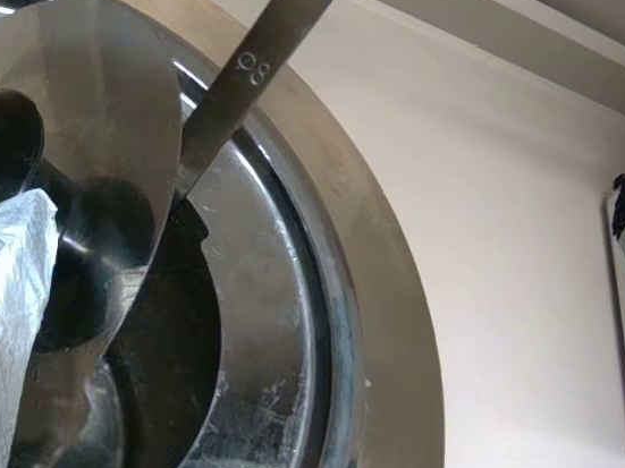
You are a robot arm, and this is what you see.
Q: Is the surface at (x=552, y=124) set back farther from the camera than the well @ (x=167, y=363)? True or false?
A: True.
